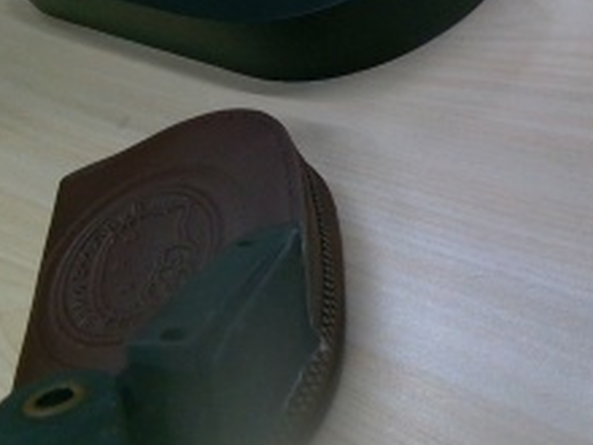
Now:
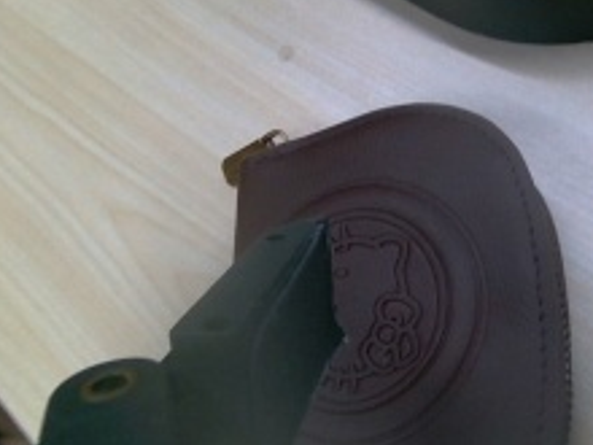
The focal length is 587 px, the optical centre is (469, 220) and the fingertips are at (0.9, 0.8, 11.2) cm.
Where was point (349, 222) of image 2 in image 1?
[145, 199]
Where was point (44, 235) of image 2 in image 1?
out of view
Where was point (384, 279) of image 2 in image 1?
[168, 234]
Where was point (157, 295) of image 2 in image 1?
out of view
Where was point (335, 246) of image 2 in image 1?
[130, 221]
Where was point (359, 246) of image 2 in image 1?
[151, 215]
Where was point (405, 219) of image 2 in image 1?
[192, 188]
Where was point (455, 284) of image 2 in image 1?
[226, 229]
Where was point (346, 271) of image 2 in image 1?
[137, 234]
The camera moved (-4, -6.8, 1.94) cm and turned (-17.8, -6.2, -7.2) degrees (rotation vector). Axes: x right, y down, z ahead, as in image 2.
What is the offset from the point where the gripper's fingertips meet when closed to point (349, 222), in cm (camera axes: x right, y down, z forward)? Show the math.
Match in image 1: (145, 199)
Lens distortion: small
Without the rotation = (145, 199) rotated by (17.8, 6.2, 7.2) degrees = (221, -24)
Parallax in y = -24 - 222 = -246 px
Pixels from centre = -24 - 220 = -244 px
Depth = (focal length · move down - pixels from centre · move ahead) / parallax = (587 · (-6.8) - (-244) · 1.94) / (-246) = (-3991.6 - (-473.36)) / (-246) = -3518.24 / (-246) = 14.3 cm
Right of the camera = (x - centre x) · depth / focal length = (349 - 469) · 14.3 / 587 = -2.9 cm
Down from the camera = (y - centre y) · depth / focal length = (222 - 220) · 14.3 / 587 = 0.0 cm
From the fingertips = (right, down, depth) - fingertips = (-2.9, 0.0, 14.3) - (0.9, 0.8, 11.2) = (-3.8, -0.8, 3.1) cm
Would closing now pinch that exact spot? no
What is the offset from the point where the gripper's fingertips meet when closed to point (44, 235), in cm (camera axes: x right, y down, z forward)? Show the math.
Match in image 1: out of view, so can't triangulate
Estimated depth ≈ 21.1 cm
Right of the camera = (x - centre x) · depth / focal length = (44 - 469) · 21.1 / 587 = -15.3 cm
Down from the camera = (y - centre y) · depth / focal length = (235 - 220) · 21.1 / 587 = 0.5 cm
From the fingertips = (right, down, depth) - fingertips = (-15.3, 0.5, 21.1) - (0.9, 0.8, 11.2) = (-16.2, -0.3, 9.9) cm
Would closing now pinch that exact spot? no
